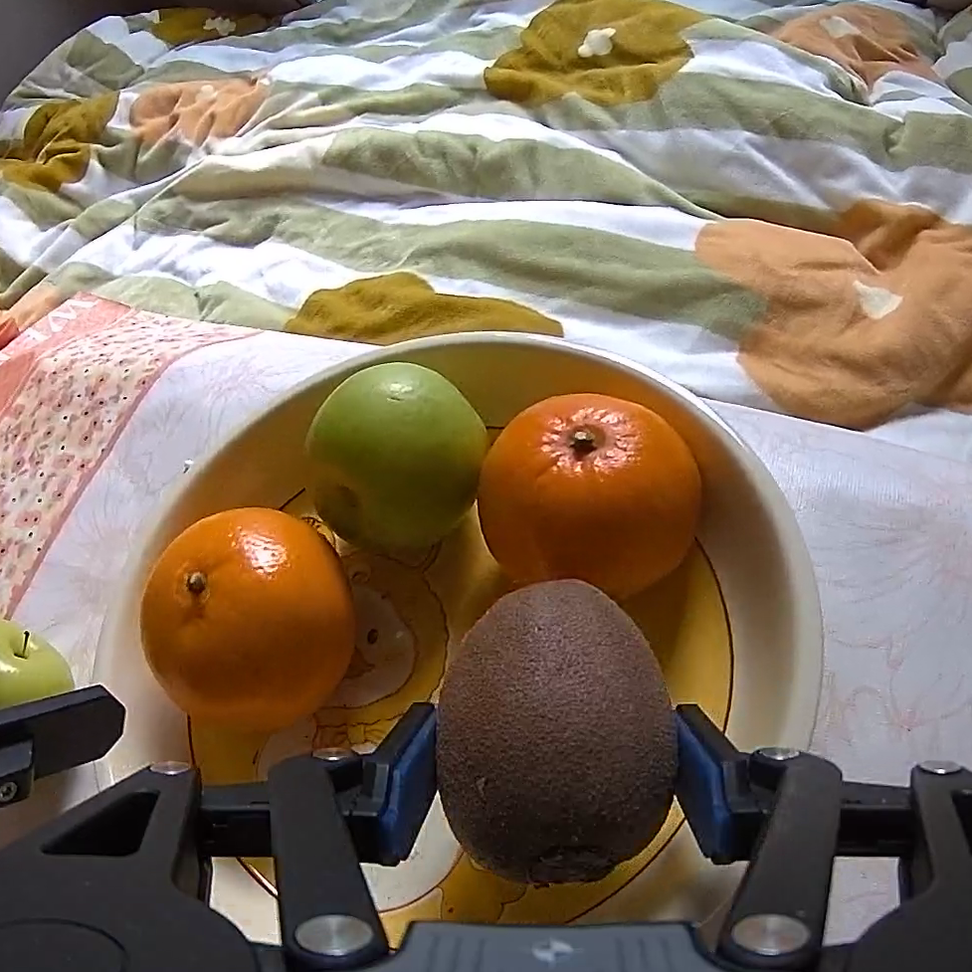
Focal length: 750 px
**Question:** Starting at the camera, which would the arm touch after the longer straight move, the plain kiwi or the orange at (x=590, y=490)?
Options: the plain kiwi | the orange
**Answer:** the orange

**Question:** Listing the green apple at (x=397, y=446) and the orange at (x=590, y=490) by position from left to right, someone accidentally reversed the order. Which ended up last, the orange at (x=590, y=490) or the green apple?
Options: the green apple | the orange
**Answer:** the green apple

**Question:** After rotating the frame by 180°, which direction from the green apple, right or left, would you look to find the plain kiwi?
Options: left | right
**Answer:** left

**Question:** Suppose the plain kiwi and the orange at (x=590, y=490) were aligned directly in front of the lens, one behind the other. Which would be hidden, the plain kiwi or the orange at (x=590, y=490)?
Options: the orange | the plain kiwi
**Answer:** the orange

